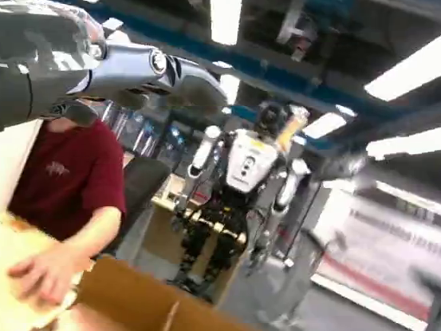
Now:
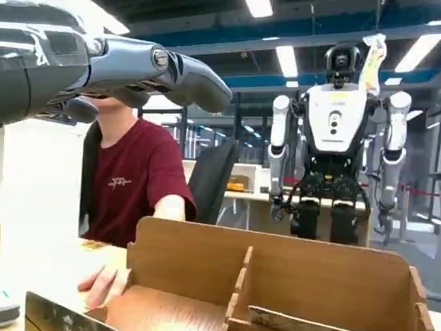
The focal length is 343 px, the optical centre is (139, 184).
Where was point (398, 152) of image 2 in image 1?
[283, 207]
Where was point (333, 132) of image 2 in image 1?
[243, 173]
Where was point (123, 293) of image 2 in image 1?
[70, 308]
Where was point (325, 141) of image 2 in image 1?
[235, 179]
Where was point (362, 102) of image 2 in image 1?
[272, 157]
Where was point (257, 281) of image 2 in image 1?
[171, 328]
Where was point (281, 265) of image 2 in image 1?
[191, 322]
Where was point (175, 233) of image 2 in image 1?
[124, 277]
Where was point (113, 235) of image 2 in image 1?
[37, 214]
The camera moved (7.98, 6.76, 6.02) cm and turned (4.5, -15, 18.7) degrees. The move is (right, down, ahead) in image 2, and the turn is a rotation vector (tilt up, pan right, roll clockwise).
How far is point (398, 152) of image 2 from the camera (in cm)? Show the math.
Match in image 1: (283, 207)
Lens distortion: small
With the camera's turn undone = (283, 207) rotated by (-4.5, 15, -18.7) degrees = (408, 168)
Parallax in y = 168 − 152 = 16 px
Pixels from centre = 168 − 184 = -16 px
Depth = (focal length × move down − pixels from centre × move ahead) ÷ parallax = (343 × 6.76 − (-16) × 6.02) ÷ 16 = (2318.68 − (-96.32)) ÷ 16 = 2415 ÷ 16 = 150.9 cm
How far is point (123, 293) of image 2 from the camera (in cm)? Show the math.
Match in image 1: (70, 308)
Lens distortion: small
With the camera's turn undone = (70, 308) rotated by (-4.5, 15, -18.7) degrees = (208, 340)
Parallax in x = 208 − 123 = 85 px
Pixels from centre = 208 − 139 = 69 px
Depth = (focal length × move right − pixels from centre × move ahead) ÷ parallax = (343 × 7.98 − 69 × 6.02) ÷ 85 = (2737.14 − 415.38) ÷ 85 = 2321.76 ÷ 85 = 27.3 cm
